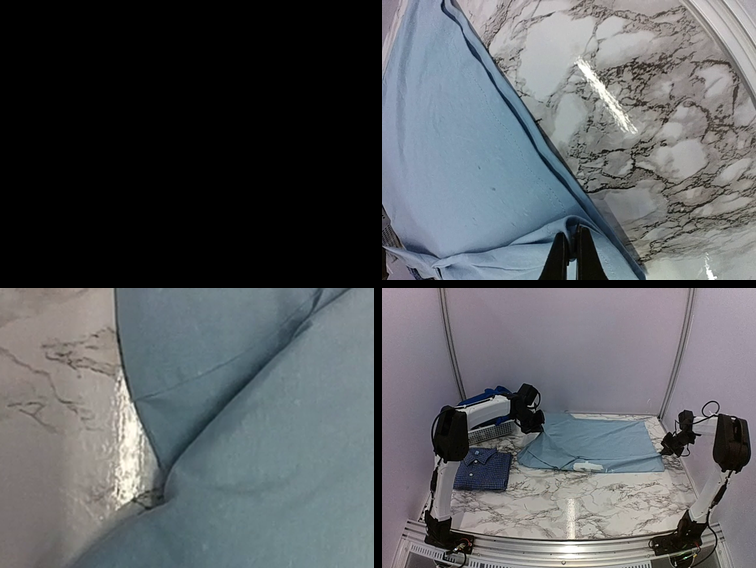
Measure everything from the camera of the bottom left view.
Between the surface at 25,305 and the surface at 258,437, the distance is 10.6 cm.
The distance between the lens and the surface at 115,464 is 16.5 cm.
The 3D distance between the surface at 231,550 and the surface at 173,545 comes to 2.4 cm.
The surface at 222,365 lies at a distance from the surface at 242,297 of about 3.2 cm.
The image puts the surface at 25,305 at a depth of 16.1 cm.
By my estimate, the surface at 242,297 is 18.2 cm from the camera.
The distance from the camera to the surface at 258,437 comes out to 17.3 cm.
